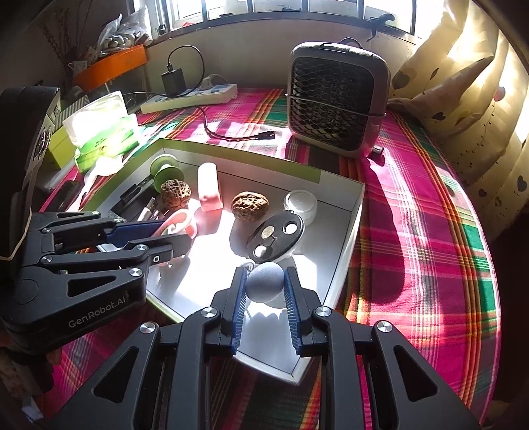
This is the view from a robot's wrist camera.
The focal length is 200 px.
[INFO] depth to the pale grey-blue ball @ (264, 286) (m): 0.106
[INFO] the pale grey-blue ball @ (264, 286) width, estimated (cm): 2.5
